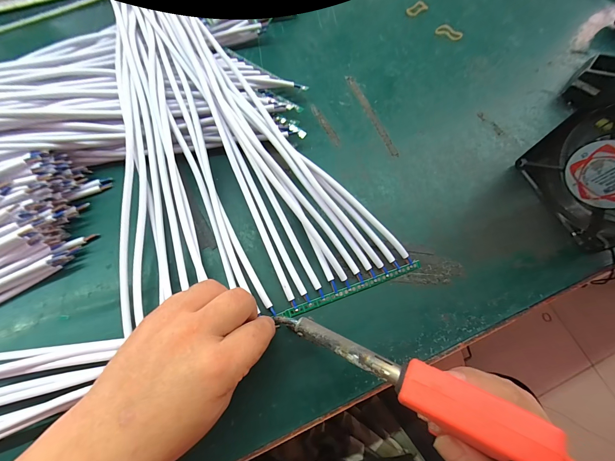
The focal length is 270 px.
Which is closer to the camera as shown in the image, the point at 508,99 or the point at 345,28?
the point at 508,99

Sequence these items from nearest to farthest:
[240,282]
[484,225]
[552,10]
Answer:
[240,282] → [484,225] → [552,10]

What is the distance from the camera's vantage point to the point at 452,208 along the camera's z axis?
29.4 centimetres

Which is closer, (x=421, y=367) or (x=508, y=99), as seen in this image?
(x=421, y=367)

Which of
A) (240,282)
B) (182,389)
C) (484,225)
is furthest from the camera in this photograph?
(484,225)

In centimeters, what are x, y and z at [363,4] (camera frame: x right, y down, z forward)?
(8.8, -35.4, 42.9)

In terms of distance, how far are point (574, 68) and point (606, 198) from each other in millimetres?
271

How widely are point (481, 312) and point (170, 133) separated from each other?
0.34 meters

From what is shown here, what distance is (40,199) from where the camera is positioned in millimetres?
252

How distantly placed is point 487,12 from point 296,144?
1.332 feet

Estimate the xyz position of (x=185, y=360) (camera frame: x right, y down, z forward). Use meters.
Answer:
(-0.068, 0.073, 0.153)

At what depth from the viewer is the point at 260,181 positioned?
0.27m

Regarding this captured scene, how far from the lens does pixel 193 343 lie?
6.28 inches

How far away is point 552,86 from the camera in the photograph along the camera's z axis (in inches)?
14.80

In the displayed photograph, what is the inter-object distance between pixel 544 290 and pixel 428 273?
0.11 m

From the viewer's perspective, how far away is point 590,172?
9.95 inches

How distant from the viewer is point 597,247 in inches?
10.54

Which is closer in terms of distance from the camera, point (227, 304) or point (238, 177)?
point (227, 304)

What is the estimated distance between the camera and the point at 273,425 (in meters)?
0.21

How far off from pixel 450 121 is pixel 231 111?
0.869 feet

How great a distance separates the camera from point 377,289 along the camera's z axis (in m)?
0.26

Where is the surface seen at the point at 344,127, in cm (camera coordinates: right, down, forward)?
(4.5, -12.4, 33.0)

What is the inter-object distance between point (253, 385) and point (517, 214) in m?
0.31
